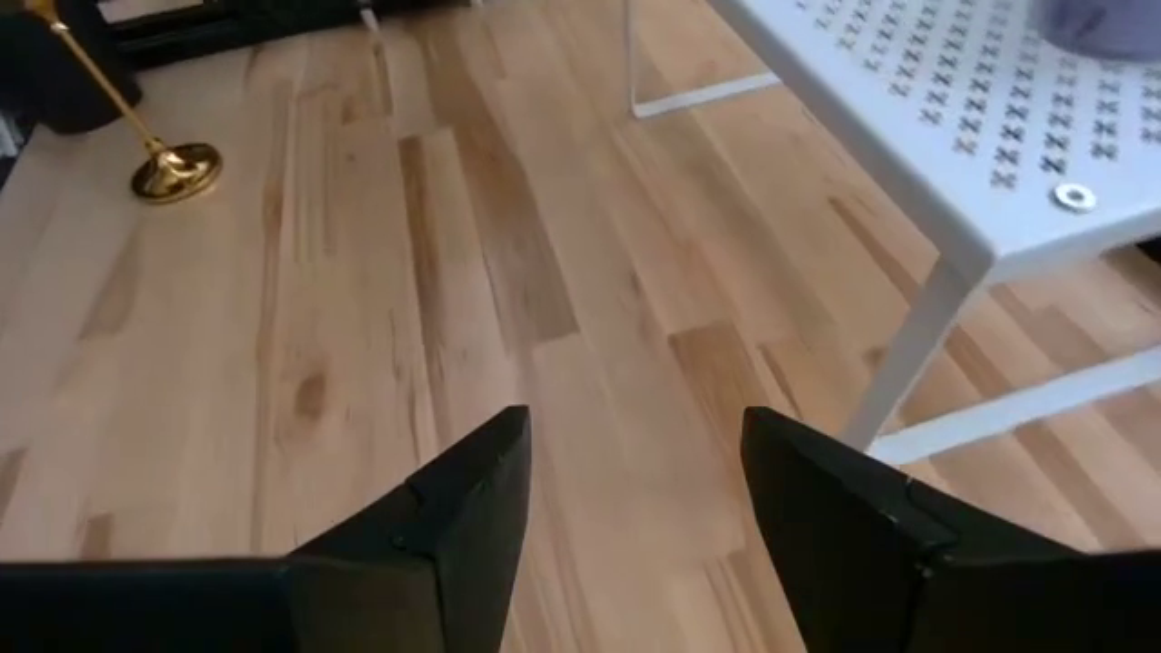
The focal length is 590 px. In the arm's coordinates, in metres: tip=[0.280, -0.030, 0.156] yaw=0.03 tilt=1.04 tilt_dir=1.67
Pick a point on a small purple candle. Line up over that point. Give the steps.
Small purple candle: pixel (1094, 29)
Where the gripper would land: (671, 636)
Offset right in the image ≈ 0.152 m
Offset up in the image ≈ 0.140 m
Image right, in the arm's axes = (cos(yaw), sin(yaw)) = (cos(0.03), sin(0.03)) = (1.000, 0.030)
Image up, in the arm's axes = (-sin(yaw), cos(yaw)) = (-0.030, 1.000)
Move = offset right × image right + offset up × image up = 0.152 × (1.000, 0.030) + 0.140 × (-0.030, 1.000) = (0.148, 0.145) m
Target = tip + move = (0.280, -0.030) + (0.148, 0.145) = (0.428, 0.115) m
Length of the move = √(0.148² + 0.145²) = 0.207 m
Lined up before moving (within 0.02 m)? 0.207 ≥ 0.02, so no
